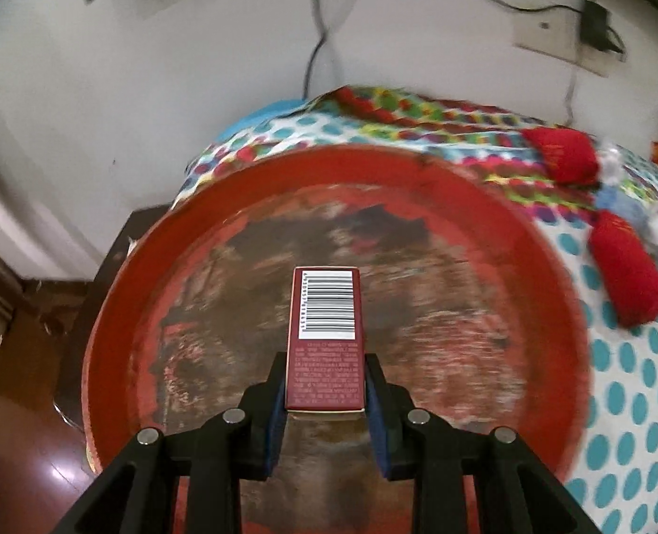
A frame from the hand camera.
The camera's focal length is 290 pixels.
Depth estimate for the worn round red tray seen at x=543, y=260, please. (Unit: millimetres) About 146 millimetres from the camera.
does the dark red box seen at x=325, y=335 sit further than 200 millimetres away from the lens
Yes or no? No
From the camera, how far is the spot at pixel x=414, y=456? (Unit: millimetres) That's 62 millimetres.
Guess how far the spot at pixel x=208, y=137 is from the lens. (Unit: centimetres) It's roughly 43.2 centimetres from the lens.
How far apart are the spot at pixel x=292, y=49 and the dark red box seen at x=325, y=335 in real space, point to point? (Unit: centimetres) About 37.7 centimetres, straight-line.
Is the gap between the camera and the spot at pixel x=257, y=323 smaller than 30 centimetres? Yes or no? Yes
